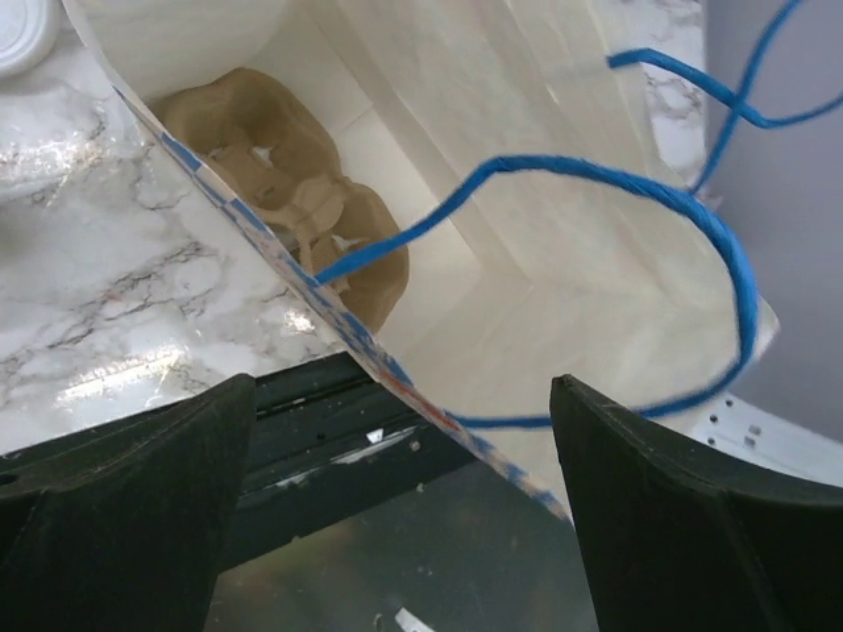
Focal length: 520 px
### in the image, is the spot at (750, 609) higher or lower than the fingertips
Lower.

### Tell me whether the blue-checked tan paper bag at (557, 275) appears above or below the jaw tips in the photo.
Above.

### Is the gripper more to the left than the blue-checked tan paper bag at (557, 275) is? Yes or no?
Yes.

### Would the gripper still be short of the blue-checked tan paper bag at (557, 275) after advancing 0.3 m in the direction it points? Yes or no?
No.

